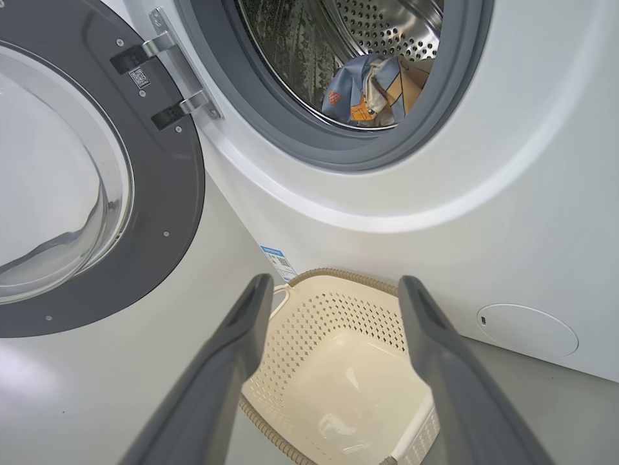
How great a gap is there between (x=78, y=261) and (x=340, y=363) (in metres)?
0.40

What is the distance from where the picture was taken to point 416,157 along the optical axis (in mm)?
294

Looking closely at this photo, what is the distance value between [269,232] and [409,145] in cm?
33.4

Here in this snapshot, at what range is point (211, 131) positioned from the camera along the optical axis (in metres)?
0.45

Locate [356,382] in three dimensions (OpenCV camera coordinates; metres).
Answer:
(0.074, 0.231, 0.481)

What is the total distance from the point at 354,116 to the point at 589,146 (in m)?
0.26

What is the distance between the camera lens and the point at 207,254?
0.94 meters

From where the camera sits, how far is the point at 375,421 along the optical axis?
425mm

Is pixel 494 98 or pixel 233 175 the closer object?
pixel 494 98

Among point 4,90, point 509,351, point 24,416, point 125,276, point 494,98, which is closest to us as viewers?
point 494,98

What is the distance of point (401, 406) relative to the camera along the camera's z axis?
425 millimetres

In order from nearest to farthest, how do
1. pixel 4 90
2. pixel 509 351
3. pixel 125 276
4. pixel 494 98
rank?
pixel 494 98
pixel 4 90
pixel 509 351
pixel 125 276

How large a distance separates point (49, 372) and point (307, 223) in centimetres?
84.3

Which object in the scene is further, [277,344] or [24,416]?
[24,416]

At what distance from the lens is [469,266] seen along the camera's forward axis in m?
0.32

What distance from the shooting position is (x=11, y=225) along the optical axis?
14.44 inches

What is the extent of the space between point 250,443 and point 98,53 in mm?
549

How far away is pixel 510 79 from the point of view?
201mm

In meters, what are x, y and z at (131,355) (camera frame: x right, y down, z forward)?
(-0.410, 0.284, 0.736)

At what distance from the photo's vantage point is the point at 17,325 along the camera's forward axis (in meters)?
0.43

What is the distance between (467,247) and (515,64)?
0.17 metres

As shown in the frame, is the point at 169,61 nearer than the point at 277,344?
Yes

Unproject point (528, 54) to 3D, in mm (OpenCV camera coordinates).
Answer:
(138, -113, 186)
